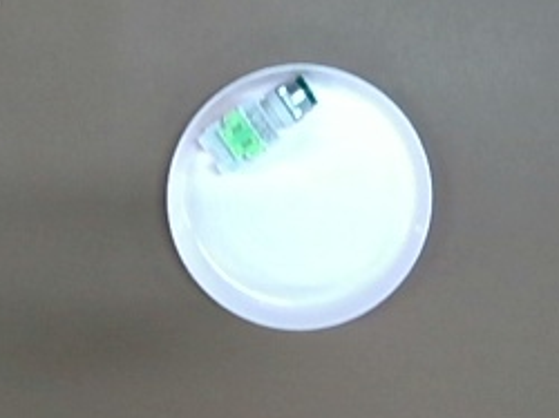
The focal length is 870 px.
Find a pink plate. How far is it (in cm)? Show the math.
Location: (316, 247)
Edge pixels: (240, 317), (359, 79)
Apparent size = √((359 - 240)² + (317 - 79)²) = 266 px
Physical size ≈ 18.7 cm
Depth = focal length × physical size / apparent size = 870 × 18.7 / 266 = 61.2 cm
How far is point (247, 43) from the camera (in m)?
0.603
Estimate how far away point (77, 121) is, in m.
0.612
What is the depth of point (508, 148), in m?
0.613
